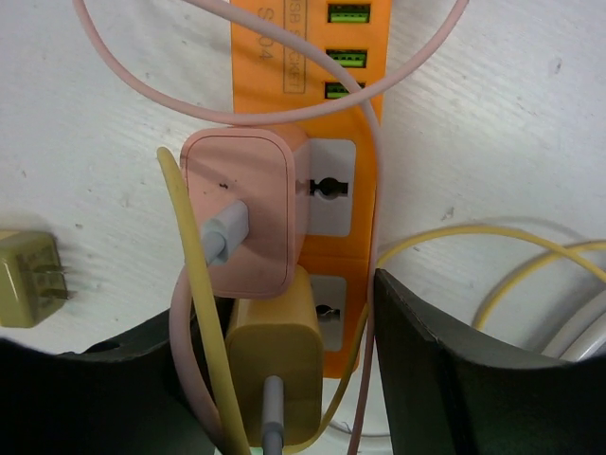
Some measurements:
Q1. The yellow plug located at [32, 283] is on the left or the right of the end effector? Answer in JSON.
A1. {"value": "left"}

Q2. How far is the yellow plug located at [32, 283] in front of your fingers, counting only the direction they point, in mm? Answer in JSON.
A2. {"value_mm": 10}

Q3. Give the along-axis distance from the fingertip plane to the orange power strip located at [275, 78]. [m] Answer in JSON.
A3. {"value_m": 0.029}

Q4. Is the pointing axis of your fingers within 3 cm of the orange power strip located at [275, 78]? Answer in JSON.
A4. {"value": false}

